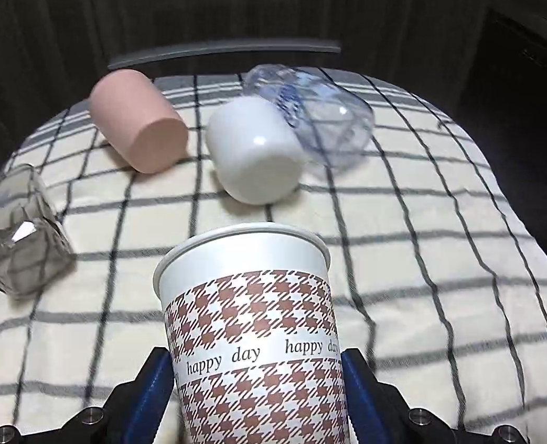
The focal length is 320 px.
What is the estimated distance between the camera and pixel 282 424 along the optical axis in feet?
0.24

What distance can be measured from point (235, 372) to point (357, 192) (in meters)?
0.22

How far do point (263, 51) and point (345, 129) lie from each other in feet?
2.01

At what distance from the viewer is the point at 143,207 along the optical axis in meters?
0.25

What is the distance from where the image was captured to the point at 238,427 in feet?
0.24

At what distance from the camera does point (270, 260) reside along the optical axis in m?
0.10

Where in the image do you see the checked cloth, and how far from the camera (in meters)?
[443,284], 0.211 meters

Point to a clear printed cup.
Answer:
[322, 119]

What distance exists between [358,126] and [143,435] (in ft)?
0.85

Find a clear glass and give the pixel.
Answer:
(18, 236)

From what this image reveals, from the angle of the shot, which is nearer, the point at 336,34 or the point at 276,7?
the point at 276,7

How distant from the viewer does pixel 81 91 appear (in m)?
0.71

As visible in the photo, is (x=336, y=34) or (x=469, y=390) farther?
(x=336, y=34)

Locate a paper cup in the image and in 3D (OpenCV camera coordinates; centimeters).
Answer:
[259, 378], at (-0.3, 4.2, 8.0)

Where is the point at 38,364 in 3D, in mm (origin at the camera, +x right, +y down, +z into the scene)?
(-155, 88, 154)

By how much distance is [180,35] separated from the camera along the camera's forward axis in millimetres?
674

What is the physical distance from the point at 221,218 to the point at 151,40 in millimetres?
669

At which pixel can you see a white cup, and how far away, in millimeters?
(254, 153), 214 millimeters

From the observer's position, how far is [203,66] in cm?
74.4

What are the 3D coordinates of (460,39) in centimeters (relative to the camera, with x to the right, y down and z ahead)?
(54.5, -56.0, 71.9)

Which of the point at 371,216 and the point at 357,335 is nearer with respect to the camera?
the point at 357,335

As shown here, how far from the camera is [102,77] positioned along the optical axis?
2.300ft

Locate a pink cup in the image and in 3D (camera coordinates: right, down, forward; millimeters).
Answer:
(139, 124), at (-108, -84, 241)
